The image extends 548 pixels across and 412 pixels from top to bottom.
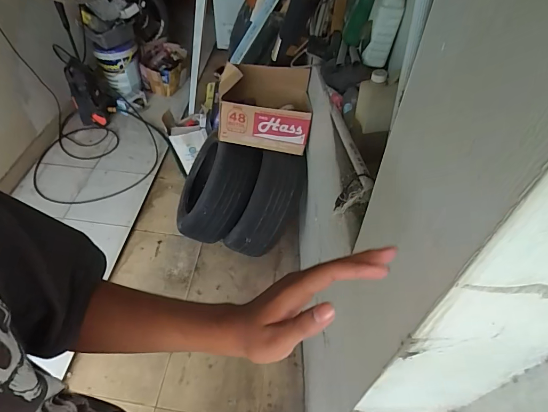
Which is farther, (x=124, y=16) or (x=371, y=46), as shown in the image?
(x=124, y=16)

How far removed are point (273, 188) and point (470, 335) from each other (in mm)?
1068

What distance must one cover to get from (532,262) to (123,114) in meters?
2.28

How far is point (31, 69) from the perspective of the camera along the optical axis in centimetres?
177.9

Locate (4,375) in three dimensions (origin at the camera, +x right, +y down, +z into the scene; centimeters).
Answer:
(-18.1, 11.4, 22.4)

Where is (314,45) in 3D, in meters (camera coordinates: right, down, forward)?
(0.125, -0.508, 1.123)

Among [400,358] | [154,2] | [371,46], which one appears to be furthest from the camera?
[154,2]

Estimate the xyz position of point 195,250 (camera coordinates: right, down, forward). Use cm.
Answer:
(-38.6, 21.4, 170.2)

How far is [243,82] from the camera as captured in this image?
1.46m

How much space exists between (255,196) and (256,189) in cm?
3.2

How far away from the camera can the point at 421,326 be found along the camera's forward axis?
0.36m

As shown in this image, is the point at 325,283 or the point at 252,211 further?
the point at 252,211

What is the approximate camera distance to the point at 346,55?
1.03 metres

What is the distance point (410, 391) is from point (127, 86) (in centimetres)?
234.4

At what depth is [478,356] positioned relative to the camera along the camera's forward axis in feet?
1.41

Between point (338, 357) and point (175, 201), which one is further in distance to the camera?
point (175, 201)

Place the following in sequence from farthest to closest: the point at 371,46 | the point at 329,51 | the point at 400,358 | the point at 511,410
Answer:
the point at 329,51, the point at 371,46, the point at 511,410, the point at 400,358

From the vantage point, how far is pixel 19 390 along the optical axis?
0.24m

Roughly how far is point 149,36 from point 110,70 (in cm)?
40.3

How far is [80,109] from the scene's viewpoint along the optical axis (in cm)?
208.4

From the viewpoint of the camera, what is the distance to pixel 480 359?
0.44 m

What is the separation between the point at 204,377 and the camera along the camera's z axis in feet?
4.49

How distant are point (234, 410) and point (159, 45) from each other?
2166mm
